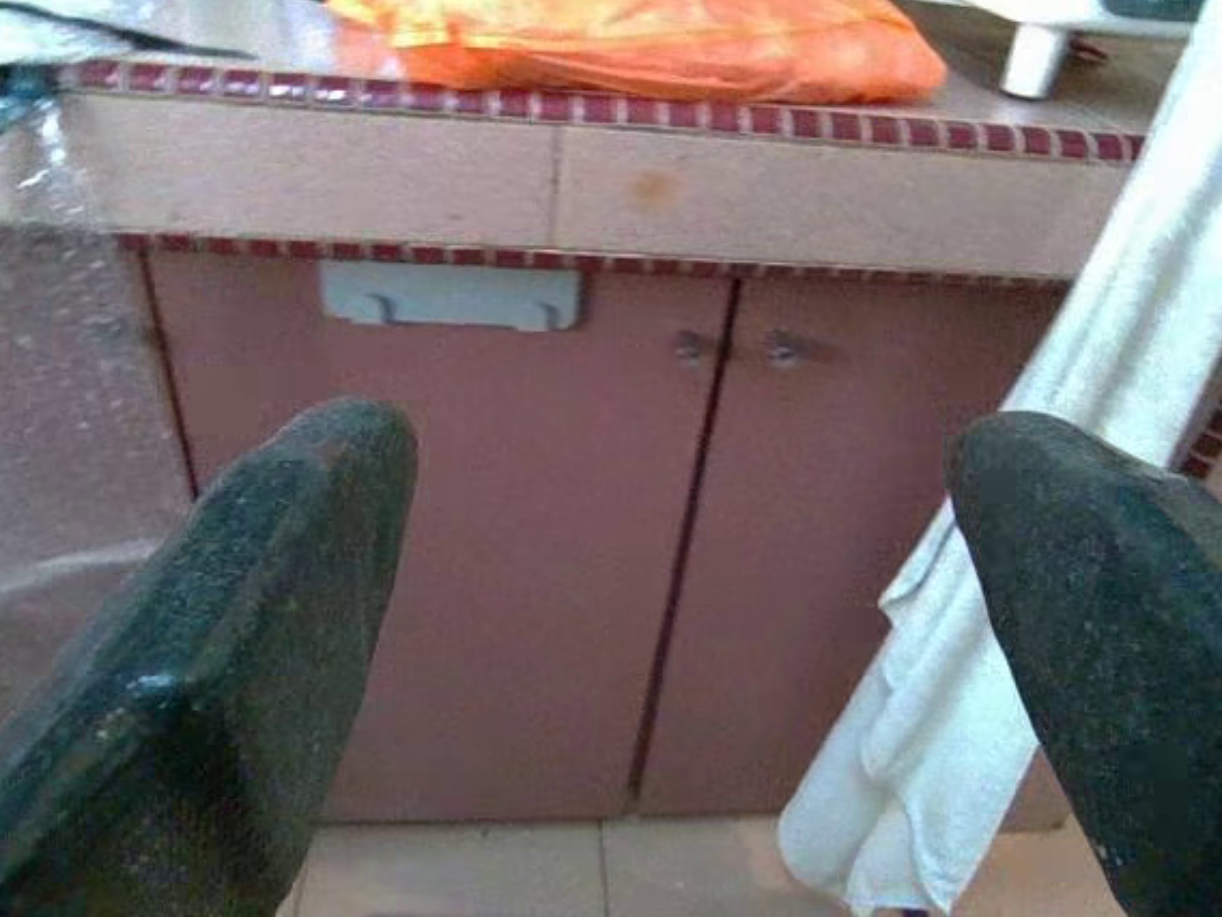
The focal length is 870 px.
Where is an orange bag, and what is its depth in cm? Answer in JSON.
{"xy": [624, 20], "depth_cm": 39.4}
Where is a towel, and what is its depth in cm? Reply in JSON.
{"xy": [1124, 347], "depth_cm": 44.1}
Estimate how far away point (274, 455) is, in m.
0.077
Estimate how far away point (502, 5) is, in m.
0.388
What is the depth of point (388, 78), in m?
0.396
